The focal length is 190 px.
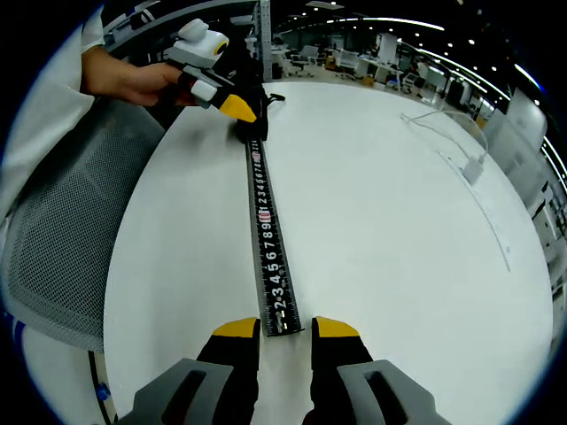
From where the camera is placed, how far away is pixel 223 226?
0.174 metres

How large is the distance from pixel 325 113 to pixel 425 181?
234 mm

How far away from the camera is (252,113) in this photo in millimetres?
223

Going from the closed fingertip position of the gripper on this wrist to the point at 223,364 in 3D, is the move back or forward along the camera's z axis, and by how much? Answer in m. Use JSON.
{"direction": "back", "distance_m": 0.067}

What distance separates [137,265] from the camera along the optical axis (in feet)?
0.486

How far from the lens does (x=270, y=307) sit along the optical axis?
0.124 meters

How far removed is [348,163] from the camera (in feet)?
0.742

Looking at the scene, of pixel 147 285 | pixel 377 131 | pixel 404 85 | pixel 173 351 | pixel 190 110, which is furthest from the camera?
pixel 404 85

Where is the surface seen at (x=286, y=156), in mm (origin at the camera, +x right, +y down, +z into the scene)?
(1, -92, 240)

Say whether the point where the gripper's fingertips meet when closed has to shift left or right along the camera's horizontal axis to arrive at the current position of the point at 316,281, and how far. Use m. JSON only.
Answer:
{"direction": "right", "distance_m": 0.021}

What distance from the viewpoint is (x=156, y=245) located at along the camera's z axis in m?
0.161

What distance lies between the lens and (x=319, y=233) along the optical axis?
17.0 cm

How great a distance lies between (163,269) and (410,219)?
10.38 inches

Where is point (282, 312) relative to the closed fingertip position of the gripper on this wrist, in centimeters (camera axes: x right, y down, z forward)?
(-0.6, 0.0, -0.3)

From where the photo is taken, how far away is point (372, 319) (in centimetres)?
12.7

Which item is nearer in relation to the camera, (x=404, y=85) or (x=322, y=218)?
(x=322, y=218)

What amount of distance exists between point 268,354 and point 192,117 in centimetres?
48.0

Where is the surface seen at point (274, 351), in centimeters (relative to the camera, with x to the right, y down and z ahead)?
(-0.8, 9.3, 11.6)

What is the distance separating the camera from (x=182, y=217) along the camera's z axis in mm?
180

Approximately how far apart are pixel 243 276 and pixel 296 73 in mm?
4547

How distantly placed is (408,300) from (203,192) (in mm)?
241

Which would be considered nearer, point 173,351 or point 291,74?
point 173,351

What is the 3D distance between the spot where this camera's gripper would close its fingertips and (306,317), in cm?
1.6

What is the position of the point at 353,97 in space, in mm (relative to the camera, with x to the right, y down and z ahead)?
(186, -351, 407)

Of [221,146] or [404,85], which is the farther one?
[404,85]

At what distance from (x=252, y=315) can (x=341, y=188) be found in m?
0.158

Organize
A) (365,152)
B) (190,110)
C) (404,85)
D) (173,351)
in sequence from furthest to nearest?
(404,85), (190,110), (365,152), (173,351)
